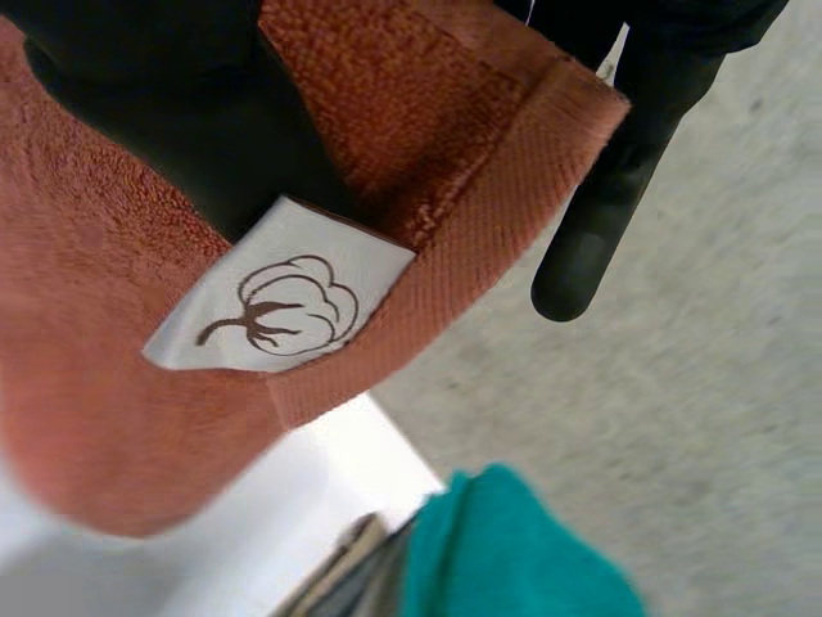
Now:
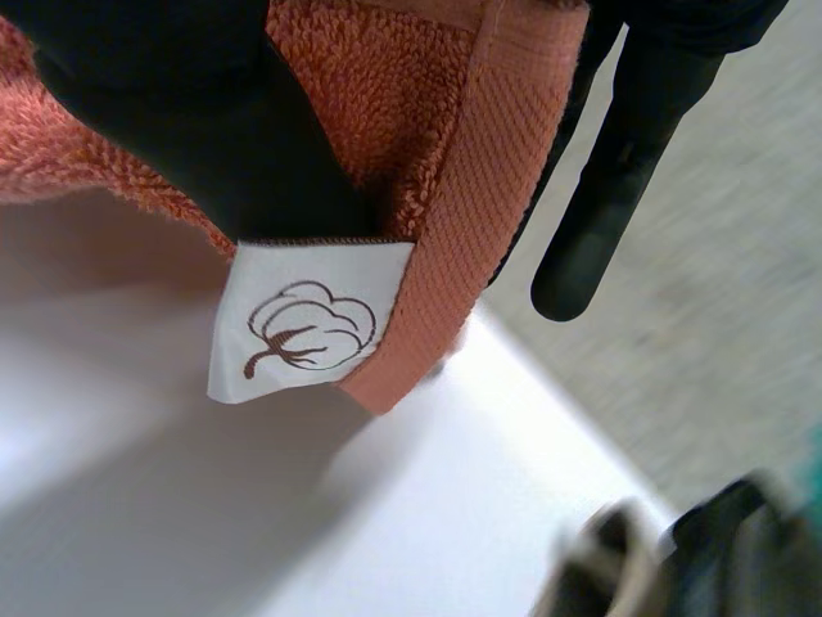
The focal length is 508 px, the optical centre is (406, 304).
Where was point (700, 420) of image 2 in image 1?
[490, 447]
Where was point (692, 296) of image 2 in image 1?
[488, 355]
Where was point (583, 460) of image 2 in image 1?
[402, 475]
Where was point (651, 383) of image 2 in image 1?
[458, 418]
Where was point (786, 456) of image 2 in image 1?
[545, 475]
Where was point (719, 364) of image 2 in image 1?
[504, 406]
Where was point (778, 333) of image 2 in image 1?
[542, 387]
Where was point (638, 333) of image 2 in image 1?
[450, 380]
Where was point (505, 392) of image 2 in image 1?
[343, 422]
